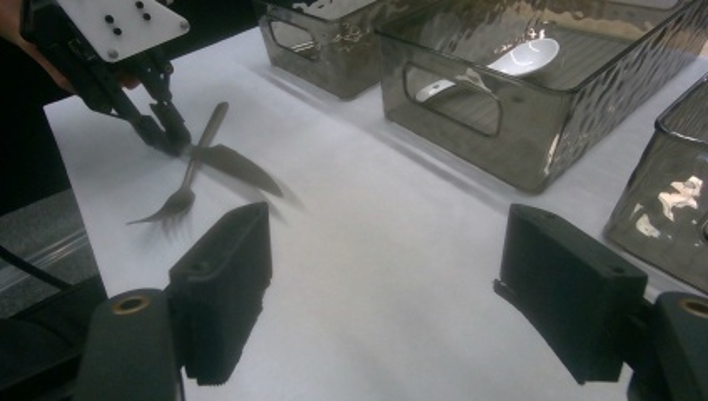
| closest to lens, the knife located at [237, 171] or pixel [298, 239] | pixel [298, 239] |
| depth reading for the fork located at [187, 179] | 30 centimeters |
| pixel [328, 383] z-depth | 17 centimeters |
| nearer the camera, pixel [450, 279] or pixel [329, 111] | pixel [450, 279] |
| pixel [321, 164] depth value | 29 centimeters |
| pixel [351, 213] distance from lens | 25 centimeters |
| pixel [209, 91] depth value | 40 centimeters |
